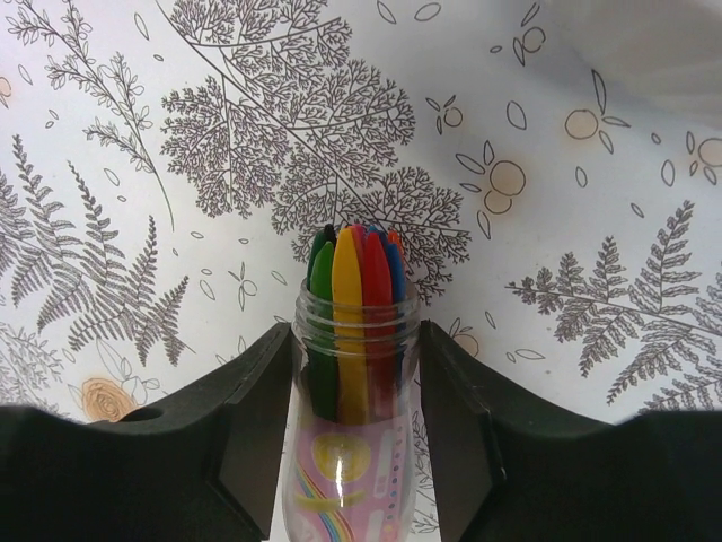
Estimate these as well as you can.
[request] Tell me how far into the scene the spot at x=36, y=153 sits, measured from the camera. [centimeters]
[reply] around 18.8 centimeters
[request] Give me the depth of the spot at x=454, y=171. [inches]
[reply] around 5.4 inches
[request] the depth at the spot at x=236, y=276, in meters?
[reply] around 0.178 meters
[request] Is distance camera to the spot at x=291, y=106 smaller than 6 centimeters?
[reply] no
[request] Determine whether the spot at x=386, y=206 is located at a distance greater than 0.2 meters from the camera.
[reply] no
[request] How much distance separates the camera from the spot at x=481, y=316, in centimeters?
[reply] around 15.2 centimeters
